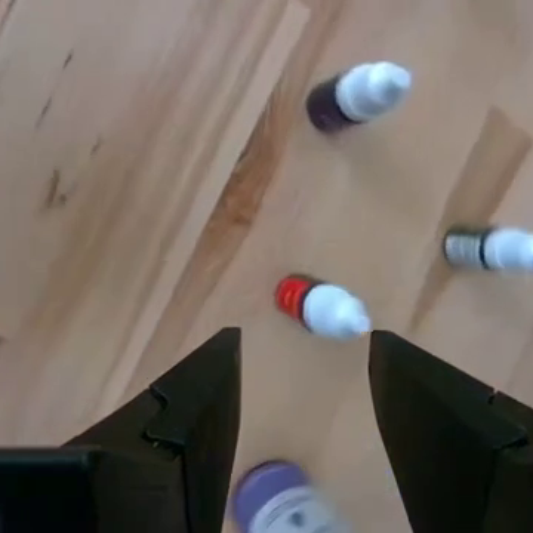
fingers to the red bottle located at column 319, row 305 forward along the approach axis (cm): 4.9
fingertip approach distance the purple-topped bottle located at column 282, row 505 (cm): 4.0
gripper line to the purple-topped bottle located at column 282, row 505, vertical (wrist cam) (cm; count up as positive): -8.7
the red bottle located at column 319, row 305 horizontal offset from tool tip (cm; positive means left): -0.6
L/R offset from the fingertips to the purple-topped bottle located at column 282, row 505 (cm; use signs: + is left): +0.6
